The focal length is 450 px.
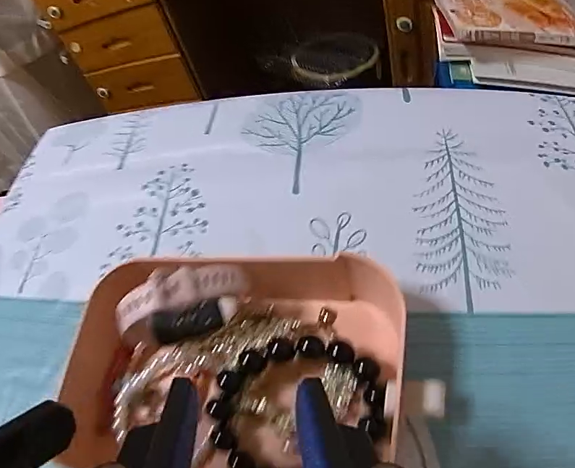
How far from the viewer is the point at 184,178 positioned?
1.136 feet

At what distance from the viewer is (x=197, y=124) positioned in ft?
1.259

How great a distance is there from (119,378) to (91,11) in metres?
1.016

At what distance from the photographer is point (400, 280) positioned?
0.838 ft

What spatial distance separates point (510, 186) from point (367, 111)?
0.130 meters

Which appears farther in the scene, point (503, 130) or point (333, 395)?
point (503, 130)

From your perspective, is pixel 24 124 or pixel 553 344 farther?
pixel 24 124

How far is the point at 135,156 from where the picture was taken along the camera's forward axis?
38.0 centimetres

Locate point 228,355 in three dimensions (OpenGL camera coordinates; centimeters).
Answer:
(-3.2, -6.7, -23.7)

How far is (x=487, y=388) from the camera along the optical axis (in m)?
0.207

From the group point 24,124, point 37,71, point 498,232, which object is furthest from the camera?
point 24,124

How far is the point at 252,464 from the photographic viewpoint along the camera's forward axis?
19.9cm

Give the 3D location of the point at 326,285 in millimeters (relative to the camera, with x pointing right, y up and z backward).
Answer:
(21, -28, -240)

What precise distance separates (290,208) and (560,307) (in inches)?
7.42

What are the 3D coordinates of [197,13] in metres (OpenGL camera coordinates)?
(-0.217, 0.574, -1.026)

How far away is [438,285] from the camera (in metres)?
0.248

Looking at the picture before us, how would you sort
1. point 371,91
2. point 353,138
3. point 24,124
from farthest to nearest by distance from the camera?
1. point 24,124
2. point 371,91
3. point 353,138

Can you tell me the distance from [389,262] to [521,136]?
15.3 cm

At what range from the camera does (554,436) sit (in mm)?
182

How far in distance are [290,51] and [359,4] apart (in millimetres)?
260

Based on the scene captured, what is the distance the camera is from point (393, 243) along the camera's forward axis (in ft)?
0.889

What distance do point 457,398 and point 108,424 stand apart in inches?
7.94

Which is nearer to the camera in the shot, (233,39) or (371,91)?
(371,91)
